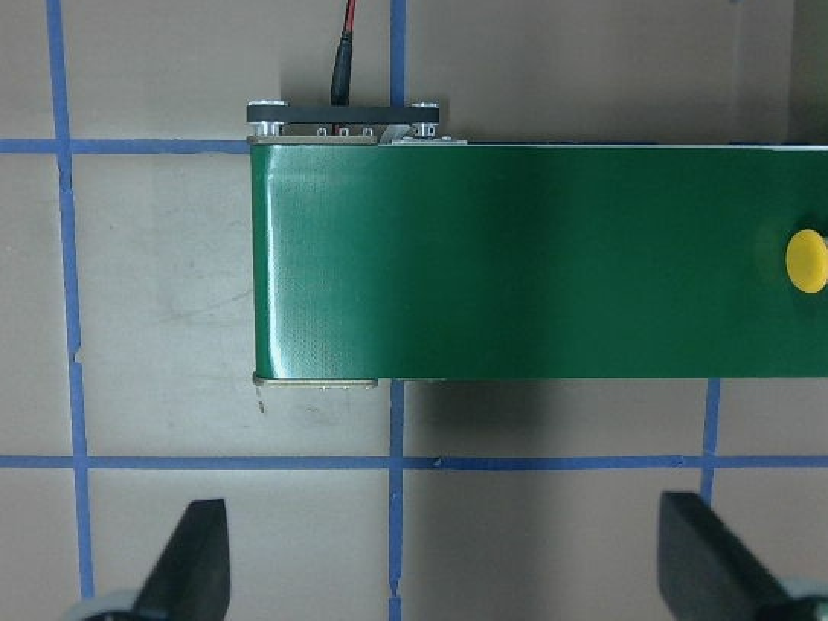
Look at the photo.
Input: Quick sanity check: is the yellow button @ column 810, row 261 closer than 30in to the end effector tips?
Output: Yes
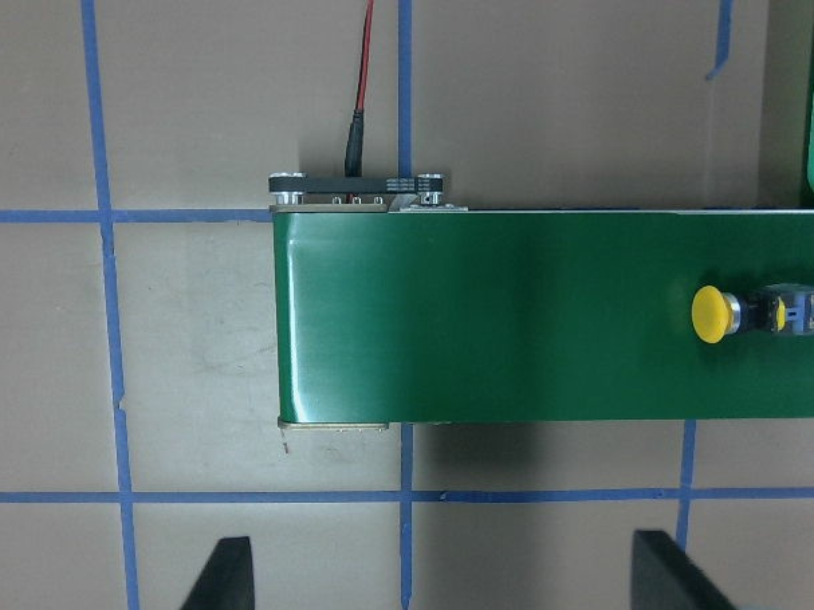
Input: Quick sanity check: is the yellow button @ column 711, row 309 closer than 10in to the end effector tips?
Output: No
